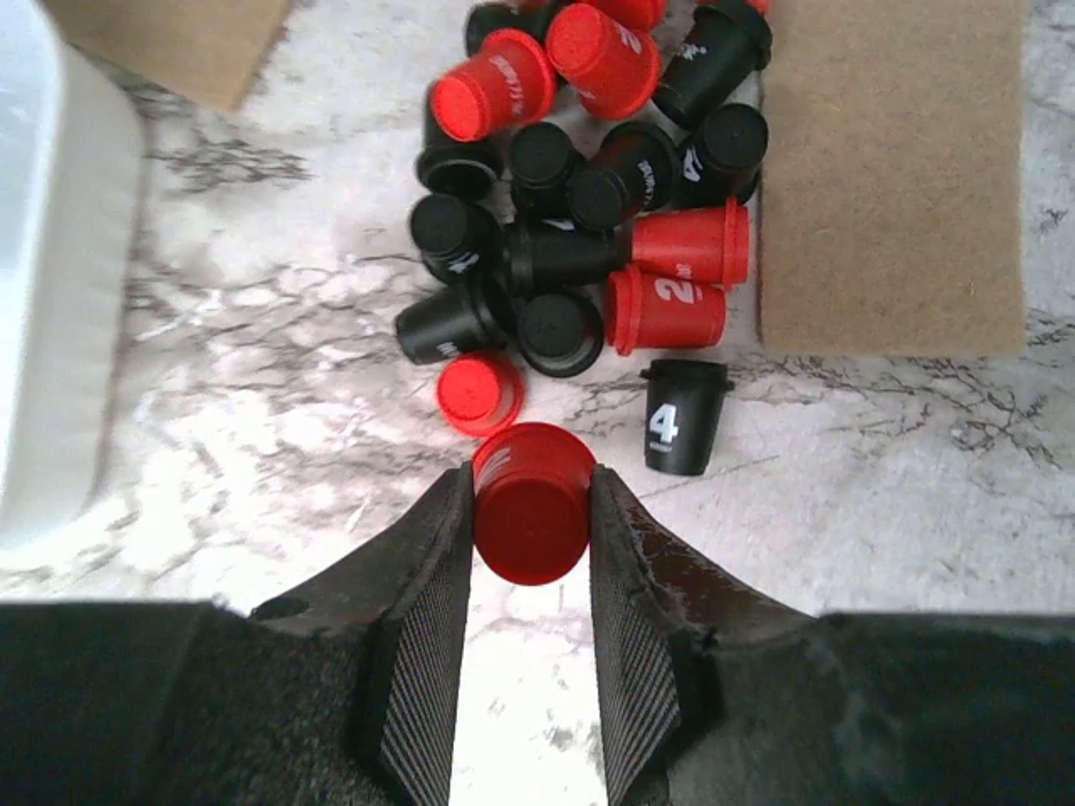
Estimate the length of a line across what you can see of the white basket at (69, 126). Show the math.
True span: about 19.7 cm
Edge pixels: (71, 49), (71, 518)
Span in pixels = 518 - 49 = 469 px
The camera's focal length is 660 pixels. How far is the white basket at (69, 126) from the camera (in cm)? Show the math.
Distance from the camera = focal length * true span / span in pixels = 660 * 19.7 / 469 = 27.7 cm
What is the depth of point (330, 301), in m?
0.30
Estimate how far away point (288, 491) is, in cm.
29.8
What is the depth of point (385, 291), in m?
0.30
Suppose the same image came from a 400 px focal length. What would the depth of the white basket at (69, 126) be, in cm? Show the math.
Distance from the camera = focal length * true span / span in pixels = 400 * 19.7 / 469 = 16.8 cm
